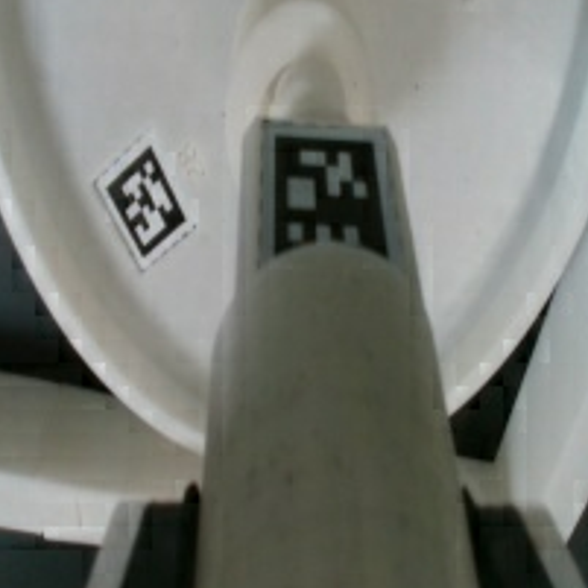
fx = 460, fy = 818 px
How far is the spot at pixel column 554, row 106 from where the picture was taken (cm)?
Answer: 15.7 centimetres
What is the true 3D distance from the disc at column 127, row 83 to the spot at pixel column 13, row 264 (cm)?
Answer: 6.5 centimetres
So how far away from us is the disc at column 127, row 83 in this picture (cm)?
Answer: 14.4 centimetres
